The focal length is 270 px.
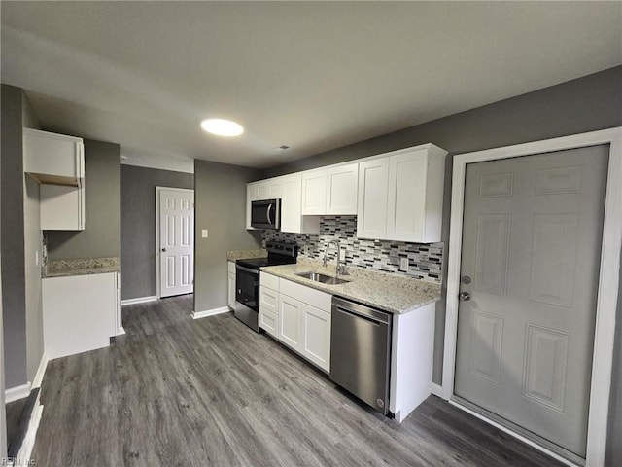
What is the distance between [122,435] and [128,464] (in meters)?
0.28

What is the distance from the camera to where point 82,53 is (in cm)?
151

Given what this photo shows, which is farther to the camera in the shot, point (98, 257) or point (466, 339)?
point (98, 257)

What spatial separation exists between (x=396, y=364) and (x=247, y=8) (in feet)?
7.37

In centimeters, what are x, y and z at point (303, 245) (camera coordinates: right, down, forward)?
(-10, 17, 373)

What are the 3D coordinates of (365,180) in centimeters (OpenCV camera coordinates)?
(52, -50, 251)

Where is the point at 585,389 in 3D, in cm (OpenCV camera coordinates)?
(169, 96, 164)

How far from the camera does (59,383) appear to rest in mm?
2326

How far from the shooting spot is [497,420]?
198 centimetres

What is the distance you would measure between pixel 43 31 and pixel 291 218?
249 cm

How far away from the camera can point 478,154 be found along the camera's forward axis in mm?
2045

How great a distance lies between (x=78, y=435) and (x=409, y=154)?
3.12 m

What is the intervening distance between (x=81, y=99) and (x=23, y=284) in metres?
1.50

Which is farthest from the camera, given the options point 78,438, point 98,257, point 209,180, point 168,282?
point 168,282

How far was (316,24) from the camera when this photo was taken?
126cm

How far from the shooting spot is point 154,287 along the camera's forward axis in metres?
4.75

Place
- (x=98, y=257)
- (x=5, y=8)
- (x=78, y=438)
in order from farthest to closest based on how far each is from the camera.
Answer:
(x=98, y=257), (x=78, y=438), (x=5, y=8)

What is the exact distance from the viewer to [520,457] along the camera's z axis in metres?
1.71

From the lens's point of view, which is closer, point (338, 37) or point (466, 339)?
point (338, 37)

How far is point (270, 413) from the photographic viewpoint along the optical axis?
6.76ft

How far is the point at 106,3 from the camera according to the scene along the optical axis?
116 centimetres

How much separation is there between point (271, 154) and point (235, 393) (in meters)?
2.72
